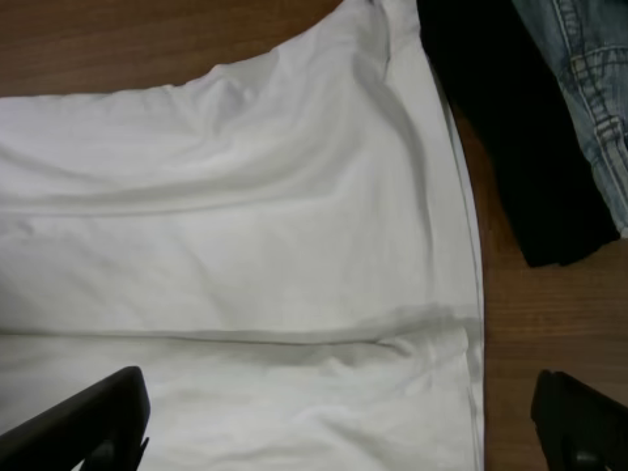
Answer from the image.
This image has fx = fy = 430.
**What's the depth of the dark cloth at [509, 144] in this frame in metres?**
0.238 m

**Which is nearest the camera out of point [211, 293] and point [130, 406]?**
point [130, 406]

**How far back from the lens is point [482, 366] in metres?**
0.270 m

**In this picture, how far from the camera is point [461, 394] in metres?**
0.273 m

**Not the pixel distance, the real one: how far is the dark cloth at [509, 144] from point [211, 293] in metres?**
0.226 m

**What is the depth value of point [402, 51] in metres?**
0.281 m

